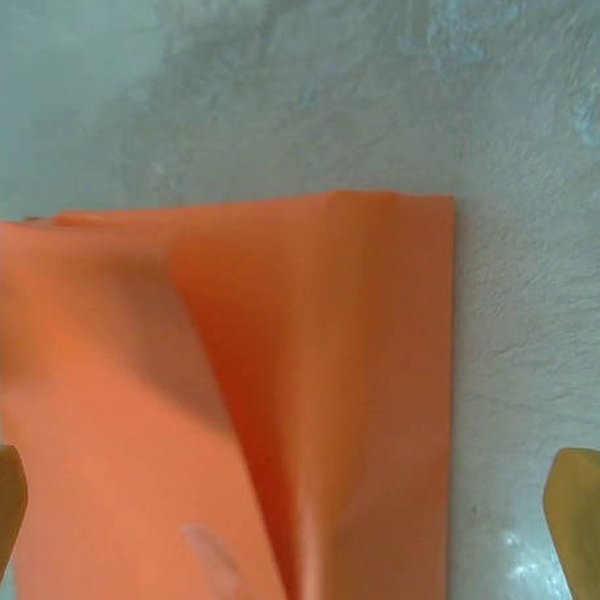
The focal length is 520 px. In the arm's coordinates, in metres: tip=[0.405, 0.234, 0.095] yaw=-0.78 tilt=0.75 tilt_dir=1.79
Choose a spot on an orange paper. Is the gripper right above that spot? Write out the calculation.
Orange paper: at (291, 488)
Where the gripper would land: (348, 436)
Error right in the image: about -0.008 m
Error up in the image: about -0.009 m
Image right, in the arm's axes = (cos(yaw), sin(yaw)) = (cos(-0.78), sin(-0.78)) = (0.711, -0.703)
Image up, in the arm's axes = (-sin(yaw), cos(yaw)) = (0.703, 0.711)
Move = error right * image right + error up * image up = -0.008 * (0.711, -0.703) + (-0.009) * (0.703, 0.711) = (-0.012, -0.001) m
Target = tip + move = (0.405, 0.234) + (-0.012, -0.001) = (0.393, 0.233) m
Distance to move = sqrt((-0.012)^2 + (-0.001)^2) = 0.012 m
Lined up (within 0.02 m)? 0.012 < 0.02, so yes
